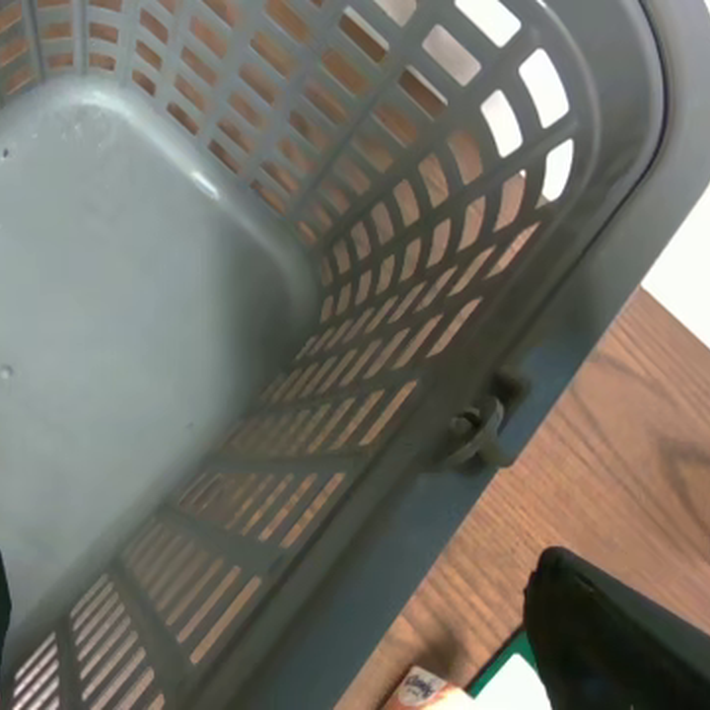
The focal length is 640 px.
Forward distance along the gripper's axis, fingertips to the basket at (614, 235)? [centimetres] 8.4 centimetres.
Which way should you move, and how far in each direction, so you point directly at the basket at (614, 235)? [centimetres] Right 8.7 centimetres / up 3.0 centimetres.
